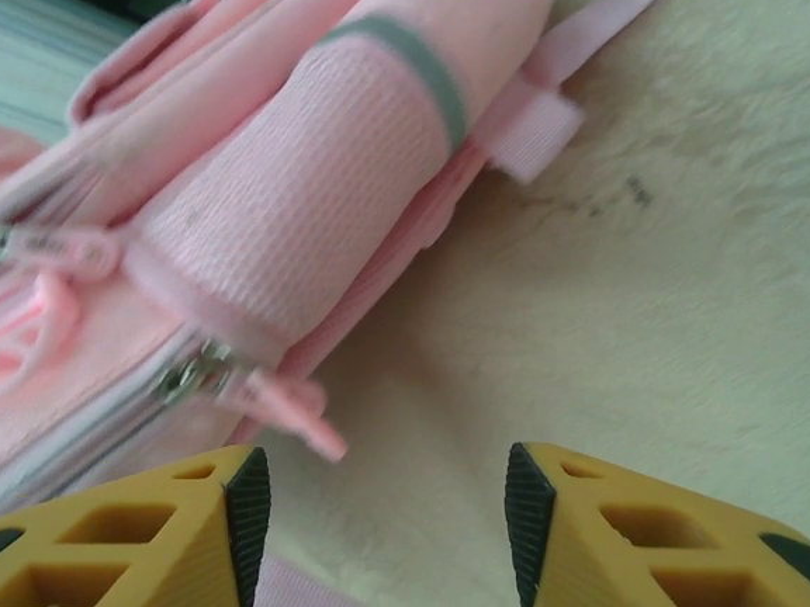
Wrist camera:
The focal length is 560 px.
Input: Tell me the horizontal and vertical moves to align the end effector with the strap at [599, 20]. Use cm.
Output: right 7.5 cm / up 6.3 cm
Input: Say the depth of the strap at [599, 20]. Use cm.
Output: around 19.9 cm
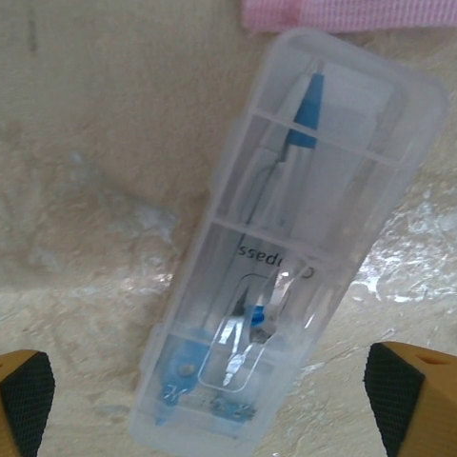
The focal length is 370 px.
Input: Tell me the horizontal and vertical moves to align the end effector with the case. Use cm.
Output: right 2.6 cm / up 1.8 cm
Input: Say the depth of the case. Use cm.
Output: around 10.9 cm
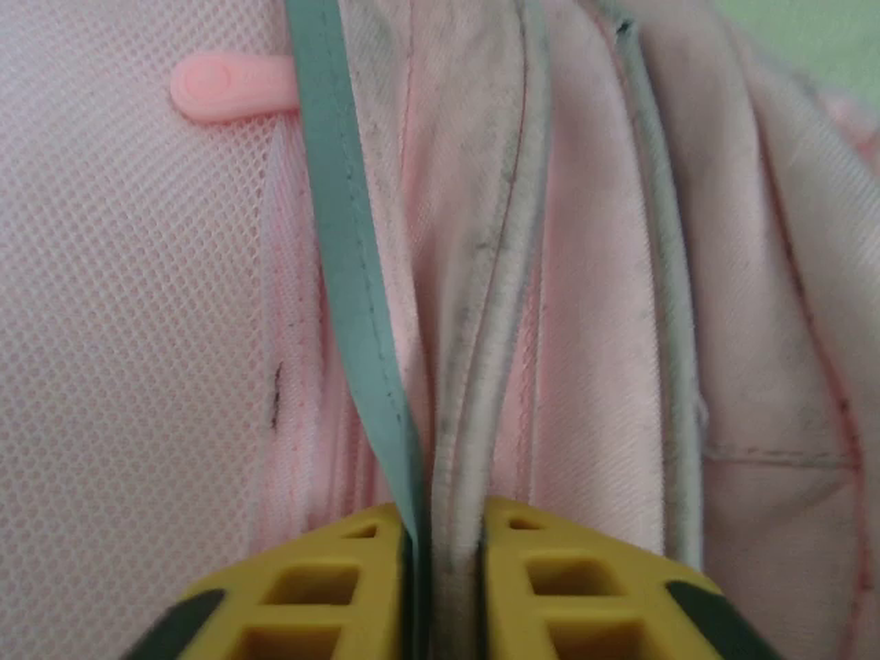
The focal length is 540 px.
Input: Tell me the horizontal and vertical moves to align the end effector with the teal edging at [345, 275]. Use cm.
Output: left 1.5 cm / up 4.2 cm
Input: Say the depth of the teal edging at [345, 275]. Use cm.
Output: around 8.6 cm
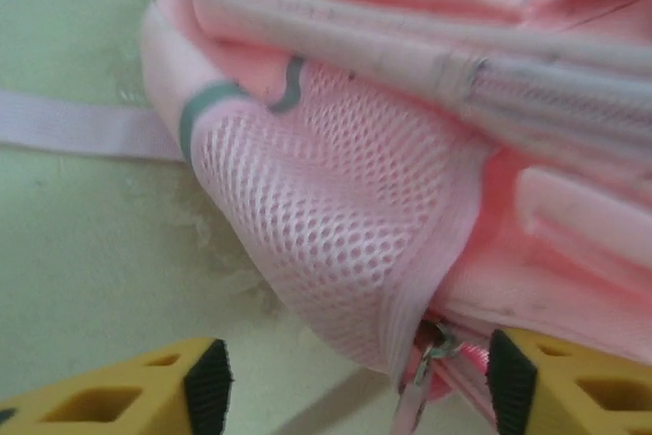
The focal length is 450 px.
Input: Tell me the horizontal and vertical moves to align the end effector with the flat pink strap. Use cm.
Output: left 13.1 cm / up 0.9 cm
Input: Say the depth of the flat pink strap. Use cm.
Output: around 20.3 cm
